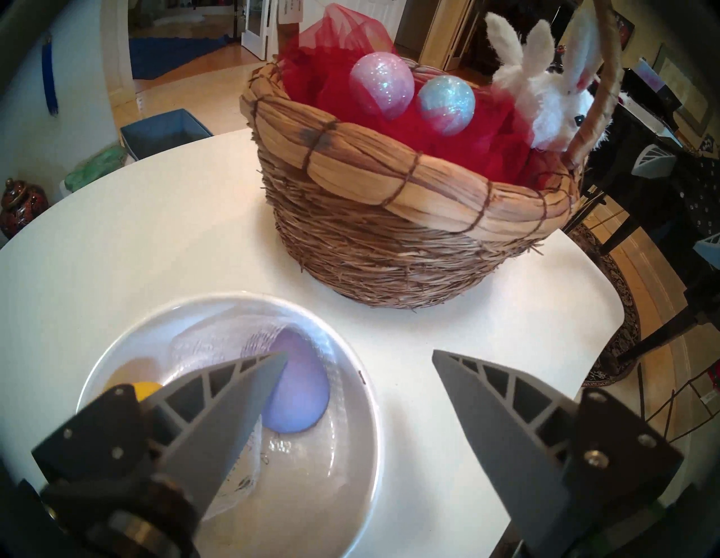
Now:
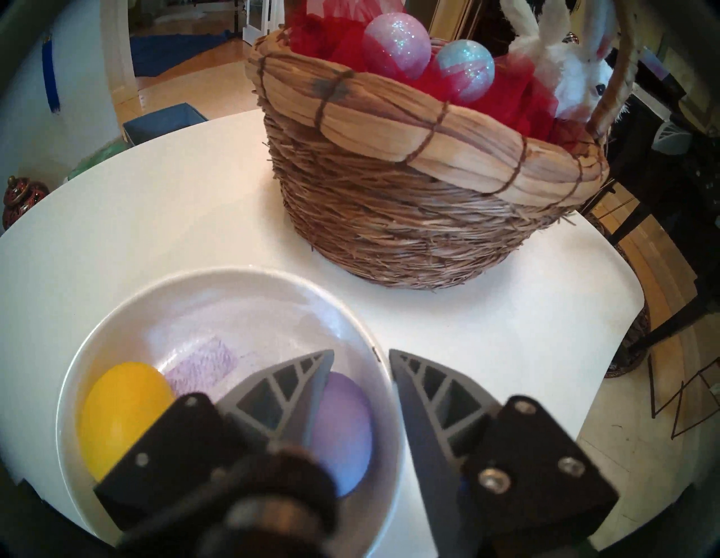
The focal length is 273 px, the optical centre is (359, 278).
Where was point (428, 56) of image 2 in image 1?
[410, 95]
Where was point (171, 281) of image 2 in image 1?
[172, 306]
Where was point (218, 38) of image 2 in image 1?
[216, 42]
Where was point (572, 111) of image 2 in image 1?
[549, 142]
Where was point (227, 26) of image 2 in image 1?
[226, 31]
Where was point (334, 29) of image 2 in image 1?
[324, 61]
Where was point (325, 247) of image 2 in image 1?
[313, 268]
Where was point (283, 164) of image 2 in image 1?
[275, 194]
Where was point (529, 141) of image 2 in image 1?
[494, 186]
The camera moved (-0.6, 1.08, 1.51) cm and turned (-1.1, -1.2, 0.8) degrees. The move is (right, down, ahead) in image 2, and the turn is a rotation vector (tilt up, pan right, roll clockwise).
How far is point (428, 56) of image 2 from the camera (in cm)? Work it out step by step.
In image 1: (410, 95)
Lens distortion: too large to triangulate
Depth ≈ 14.0 cm
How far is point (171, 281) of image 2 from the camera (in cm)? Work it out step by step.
In image 1: (172, 306)
Lens distortion: too large to triangulate
Depth ≈ 11.2 cm
